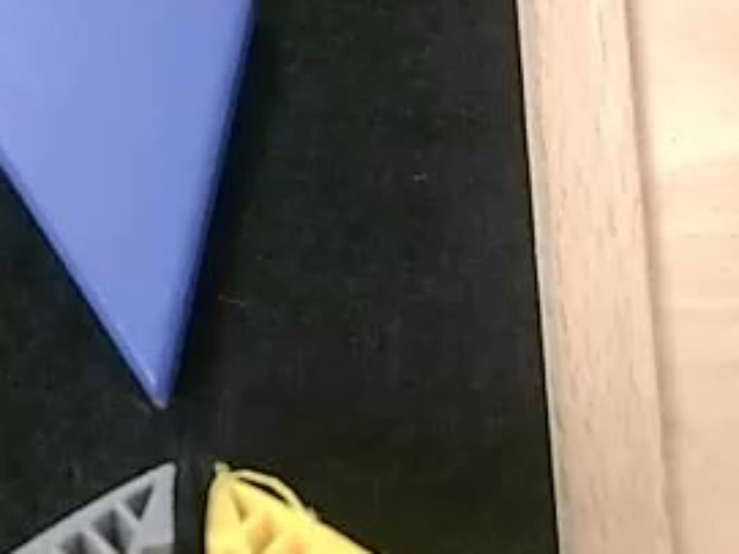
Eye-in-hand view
Work out how far the spot at x=672, y=446 is from the camera's viewpoint.
Answer:
0.138 metres
Camera distance of the spot at x=644, y=533?
Answer:
0.135 metres
What's the depth of the spot at x=625, y=208 in this frame?
Answer:
0.138 metres
Under 0.19 metres from the camera, the spot at x=497, y=506?
Answer:
Yes
What's the range from the camera to the spot at x=257, y=162?
Answer:
0.143 metres
